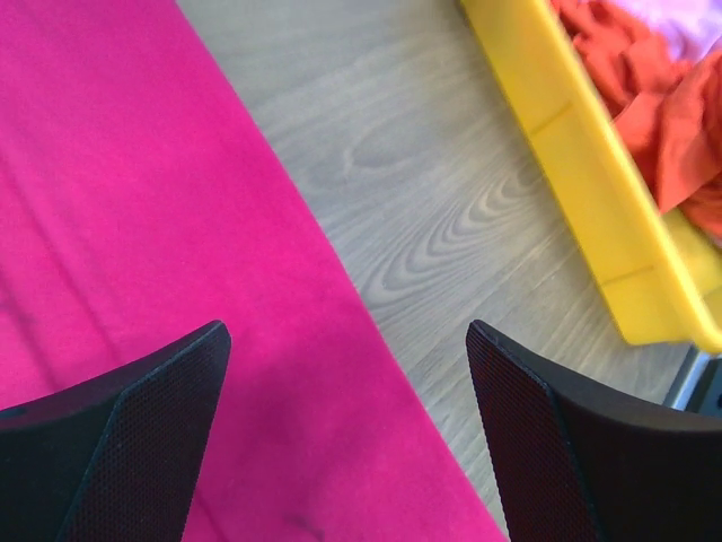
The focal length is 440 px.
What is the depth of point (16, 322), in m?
0.156
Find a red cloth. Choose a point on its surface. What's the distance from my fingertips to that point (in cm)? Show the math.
Where the fingertips would meet: at (345, 332), depth: about 14.9 cm
Red cloth: at (153, 219), depth: about 19.3 cm
Ahead = object depth - fingertip depth = 19.3 - 14.9 = 4.4 cm
Right of the fingertips: about -8.6 cm
Down from the fingertips: about -4.4 cm
Distance = sqrt(ahead^2 + right^2 + down^2) = sqrt(4.4^2 + (-8.6)^2 + (-4.4)^2) = 10.6 cm
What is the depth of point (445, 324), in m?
0.251
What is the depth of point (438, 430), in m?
0.227
